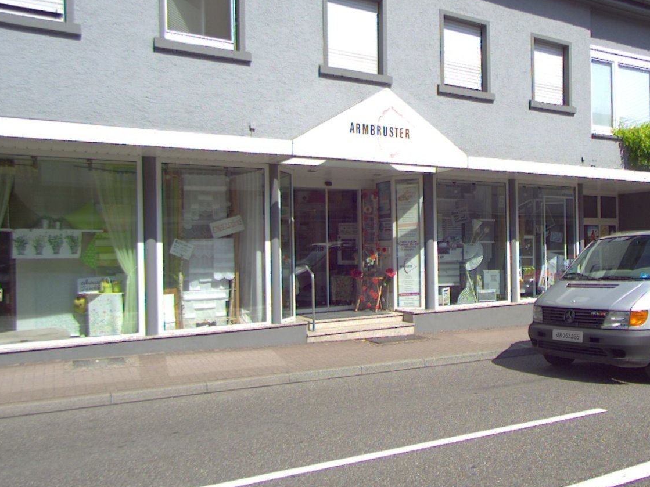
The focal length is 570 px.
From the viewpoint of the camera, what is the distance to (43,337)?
773 centimetres

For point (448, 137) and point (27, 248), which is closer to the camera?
point (27, 248)

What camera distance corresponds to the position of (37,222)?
321 inches

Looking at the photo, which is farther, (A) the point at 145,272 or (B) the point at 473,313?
(B) the point at 473,313

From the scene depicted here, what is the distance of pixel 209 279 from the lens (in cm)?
932

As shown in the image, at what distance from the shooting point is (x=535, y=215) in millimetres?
12755

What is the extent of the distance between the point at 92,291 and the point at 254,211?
253 cm

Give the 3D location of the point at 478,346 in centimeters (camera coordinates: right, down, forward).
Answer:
(233, 150, 846)

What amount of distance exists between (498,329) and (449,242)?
217cm

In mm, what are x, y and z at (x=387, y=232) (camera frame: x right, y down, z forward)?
(1230, -208, 11019)

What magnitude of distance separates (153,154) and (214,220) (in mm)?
1361

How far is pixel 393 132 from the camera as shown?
8.88m

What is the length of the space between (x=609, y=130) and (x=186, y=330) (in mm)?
10020

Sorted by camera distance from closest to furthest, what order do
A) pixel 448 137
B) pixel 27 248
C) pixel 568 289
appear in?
pixel 568 289, pixel 27 248, pixel 448 137

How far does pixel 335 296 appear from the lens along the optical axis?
12.2m

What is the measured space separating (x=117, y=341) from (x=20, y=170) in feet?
8.80

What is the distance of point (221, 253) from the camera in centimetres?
924

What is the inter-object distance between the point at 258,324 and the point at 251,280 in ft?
2.53

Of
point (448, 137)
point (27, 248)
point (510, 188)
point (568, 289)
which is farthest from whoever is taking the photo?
point (510, 188)

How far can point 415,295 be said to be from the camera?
34.5 feet

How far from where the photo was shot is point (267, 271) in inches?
358

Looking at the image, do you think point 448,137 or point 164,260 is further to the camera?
point 448,137

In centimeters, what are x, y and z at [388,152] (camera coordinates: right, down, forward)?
(101, -136, 888)
